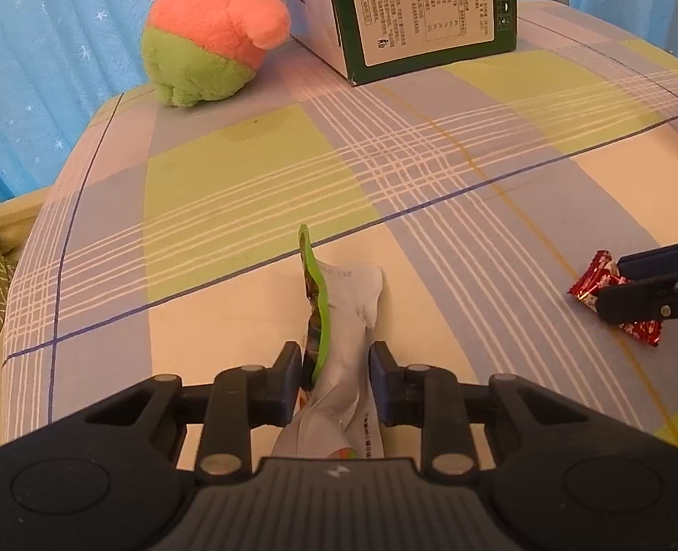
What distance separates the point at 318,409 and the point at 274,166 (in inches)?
7.61

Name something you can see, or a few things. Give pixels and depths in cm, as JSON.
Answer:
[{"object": "silver snack packet", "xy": [348, 321], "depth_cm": 15.4}]

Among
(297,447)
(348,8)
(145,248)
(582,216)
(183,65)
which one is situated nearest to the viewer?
(297,447)

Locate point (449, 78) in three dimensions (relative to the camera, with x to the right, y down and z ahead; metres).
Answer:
(0.105, -0.183, 0.328)

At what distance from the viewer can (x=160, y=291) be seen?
0.22 meters

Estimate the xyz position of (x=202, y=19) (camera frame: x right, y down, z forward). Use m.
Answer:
(-0.131, -0.241, 0.303)

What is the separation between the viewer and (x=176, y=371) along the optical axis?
0.611ft

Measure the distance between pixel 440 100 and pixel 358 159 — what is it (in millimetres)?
106

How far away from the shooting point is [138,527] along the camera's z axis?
43mm

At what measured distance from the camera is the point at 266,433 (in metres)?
0.16

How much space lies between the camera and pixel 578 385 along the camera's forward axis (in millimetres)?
149

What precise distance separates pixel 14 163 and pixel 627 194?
126.1cm

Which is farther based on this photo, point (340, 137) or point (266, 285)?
point (340, 137)

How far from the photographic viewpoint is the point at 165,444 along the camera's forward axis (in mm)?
75

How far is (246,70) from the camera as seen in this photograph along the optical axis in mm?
350

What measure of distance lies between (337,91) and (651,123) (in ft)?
0.97

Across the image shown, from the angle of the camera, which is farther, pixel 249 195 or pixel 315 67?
pixel 315 67

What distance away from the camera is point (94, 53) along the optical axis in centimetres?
59.7
